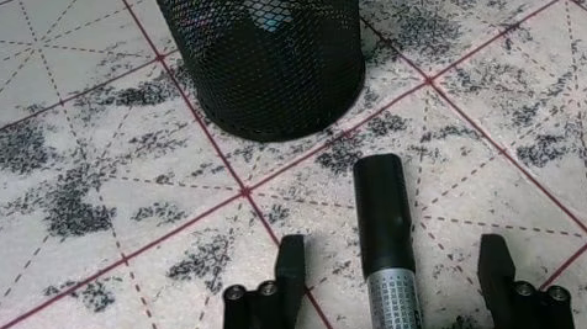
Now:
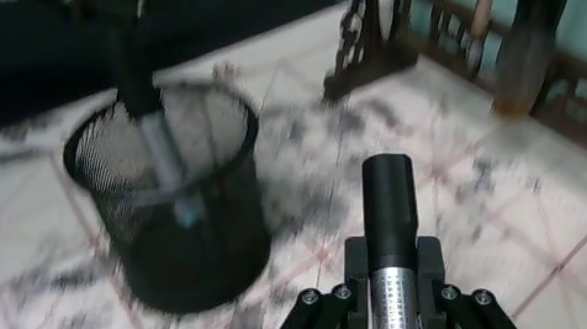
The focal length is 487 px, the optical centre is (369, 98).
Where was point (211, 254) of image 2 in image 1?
[302, 63]
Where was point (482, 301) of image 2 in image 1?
on the gripper
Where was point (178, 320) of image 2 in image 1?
[261, 145]
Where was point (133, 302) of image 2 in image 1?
[209, 123]
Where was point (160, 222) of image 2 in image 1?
[239, 9]
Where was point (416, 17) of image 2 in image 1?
out of view
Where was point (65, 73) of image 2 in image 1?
out of view
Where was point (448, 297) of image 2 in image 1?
on the gripper
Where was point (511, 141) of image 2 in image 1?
out of view
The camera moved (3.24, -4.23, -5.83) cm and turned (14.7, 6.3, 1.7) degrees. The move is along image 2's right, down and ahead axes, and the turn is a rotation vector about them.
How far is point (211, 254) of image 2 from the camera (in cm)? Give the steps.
Same point in image 1: (302, 63)
Lens distortion: small
Without the rotation = (302, 63) rotated by (-14.7, -6.3, -1.7) degrees = (245, 193)
Shift in y = 193 - 254 = -61 px
Pixels from centre = 193 - 98 = 95 px
Depth = (focal length * move down - pixels from centre * move ahead) / shift = (487 * (-4.23) - 95 * (-5.83)) / (-61) = (-2060.01 - (-553.85)) / (-61) = -1506.16 / (-61) = 24.7 cm
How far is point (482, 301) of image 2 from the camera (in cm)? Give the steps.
Same point in image 1: it moves with the camera, so can't triangulate
Depth by eye ≈ 13.9 cm
